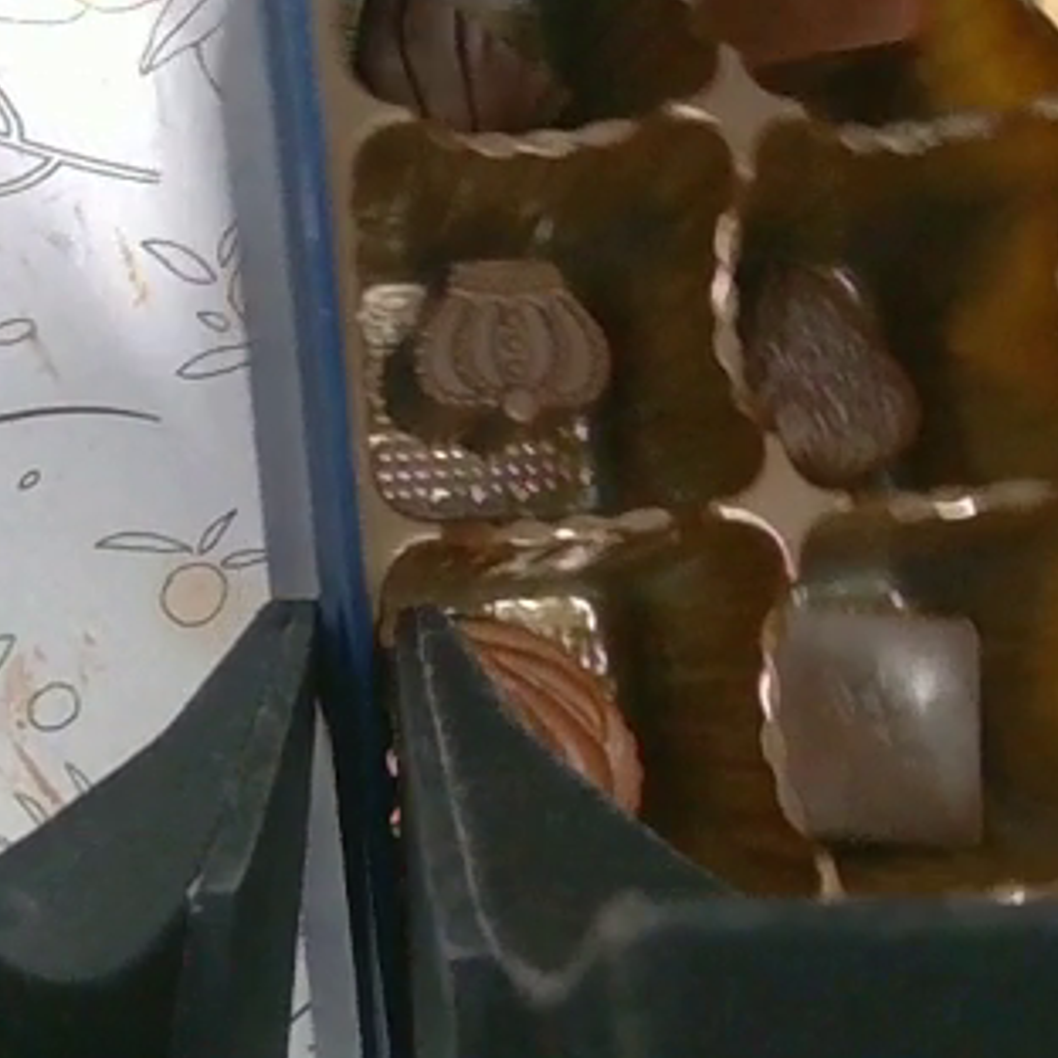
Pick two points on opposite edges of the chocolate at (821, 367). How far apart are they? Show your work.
Real size: about 2.8 cm
Opposite edges: (773, 271), (872, 469)
Size in the image = sqrt((872 - 773)^2 + (469 - 271)^2) = 221 px
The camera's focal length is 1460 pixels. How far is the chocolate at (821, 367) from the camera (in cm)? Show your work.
Distance = focal length * real size / size in the image = 1460 * 2.8 / 221 = 18.5 cm
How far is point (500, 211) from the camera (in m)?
0.172
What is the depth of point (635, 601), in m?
0.179
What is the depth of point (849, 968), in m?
0.033
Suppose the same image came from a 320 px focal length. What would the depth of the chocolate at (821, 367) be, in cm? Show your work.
Distance = focal length * real size / size in the image = 320 * 2.8 / 221 = 4.1 cm
